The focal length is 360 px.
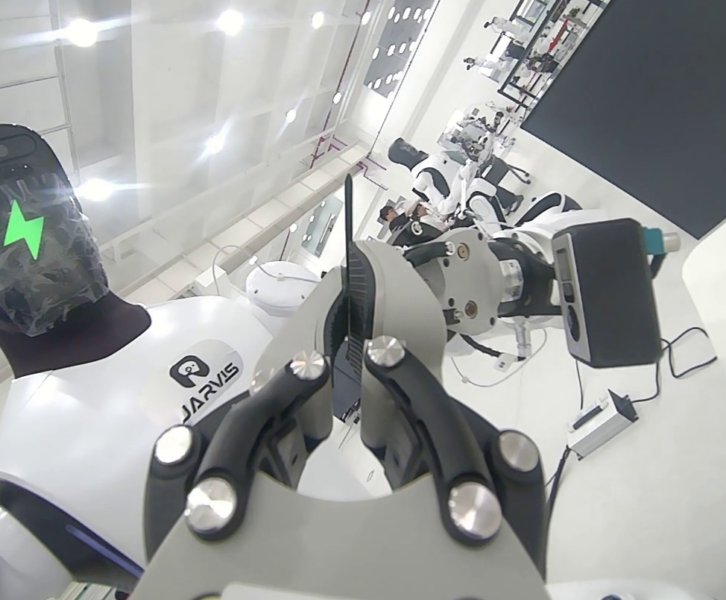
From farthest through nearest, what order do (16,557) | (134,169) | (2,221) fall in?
1. (134,169)
2. (2,221)
3. (16,557)

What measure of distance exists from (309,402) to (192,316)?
0.38 meters

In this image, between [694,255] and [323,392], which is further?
[694,255]

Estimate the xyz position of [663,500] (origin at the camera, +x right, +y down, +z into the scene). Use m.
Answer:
(0.864, 0.575, 1.067)

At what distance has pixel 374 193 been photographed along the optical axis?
6408 millimetres

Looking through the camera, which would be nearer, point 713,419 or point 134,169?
point 713,419

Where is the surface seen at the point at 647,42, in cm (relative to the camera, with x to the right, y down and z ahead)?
(98.3, -87.6, 112.8)

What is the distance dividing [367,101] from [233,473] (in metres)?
7.38

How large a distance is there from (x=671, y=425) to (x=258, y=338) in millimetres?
1381

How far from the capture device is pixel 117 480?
0.960 ft

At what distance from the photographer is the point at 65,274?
0.36m

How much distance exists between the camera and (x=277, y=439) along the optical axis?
3.23 inches

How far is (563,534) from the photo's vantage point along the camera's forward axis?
1.31 metres

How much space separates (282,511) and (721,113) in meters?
1.77

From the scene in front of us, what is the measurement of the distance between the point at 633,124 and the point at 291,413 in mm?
1697

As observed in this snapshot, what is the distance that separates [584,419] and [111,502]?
1.65m

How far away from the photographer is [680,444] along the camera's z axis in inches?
44.07

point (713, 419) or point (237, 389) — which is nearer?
point (237, 389)

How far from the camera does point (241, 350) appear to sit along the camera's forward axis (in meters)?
0.40

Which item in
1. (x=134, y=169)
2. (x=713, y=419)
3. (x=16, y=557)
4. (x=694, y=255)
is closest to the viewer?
(x=16, y=557)

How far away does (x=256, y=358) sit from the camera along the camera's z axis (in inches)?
16.19

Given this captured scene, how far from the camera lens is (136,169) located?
3606mm

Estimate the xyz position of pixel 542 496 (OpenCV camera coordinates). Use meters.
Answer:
(0.034, 0.037, 0.072)
